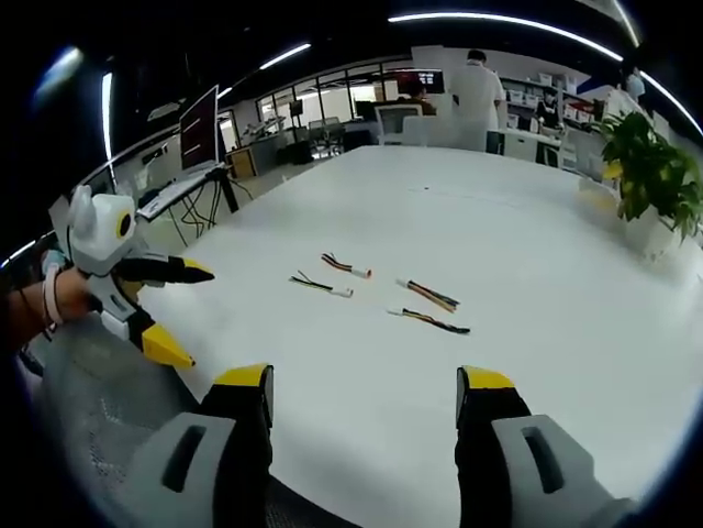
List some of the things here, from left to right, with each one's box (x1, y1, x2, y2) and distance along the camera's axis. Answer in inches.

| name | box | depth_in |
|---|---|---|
| white desk | [142, 146, 703, 528] | 12.0 |
| black monitor | [180, 86, 219, 170] | 19.3 |
| short multicolored wire bundle | [290, 271, 354, 298] | 11.3 |
| black monitor | [290, 100, 303, 118] | 159.0 |
| office chair | [308, 120, 326, 154] | 192.1 |
| short multicolored wire bundle | [322, 253, 372, 278] | 13.7 |
| office chair | [325, 117, 345, 154] | 192.5 |
| black monitor | [355, 100, 376, 121] | 168.2 |
| office chair | [375, 105, 422, 145] | 71.9 |
| black monitor | [392, 69, 445, 95] | 90.0 |
| short multicolored wire bundle | [398, 279, 460, 314] | 9.8 |
| office chair | [402, 117, 487, 152] | 36.7 |

